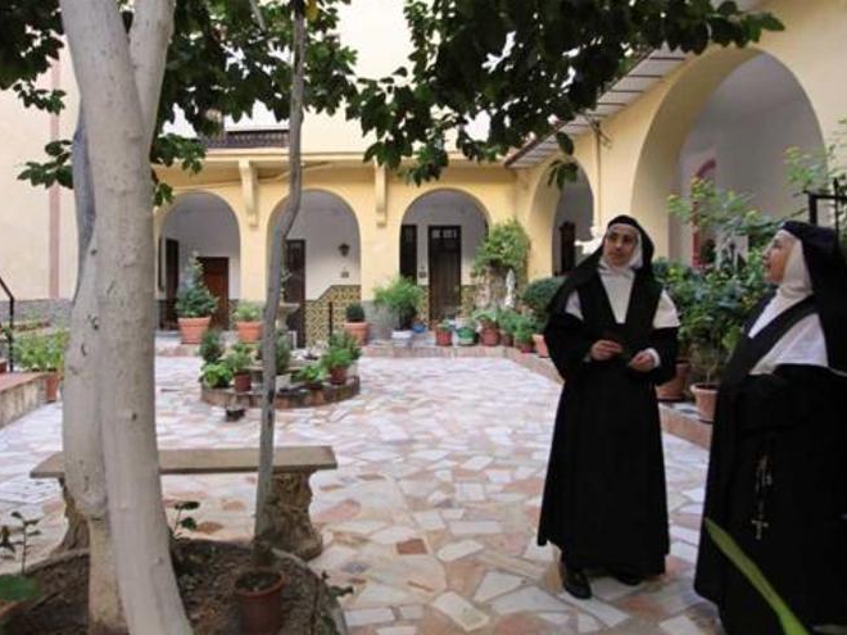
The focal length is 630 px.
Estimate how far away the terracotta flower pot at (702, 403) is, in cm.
553.5
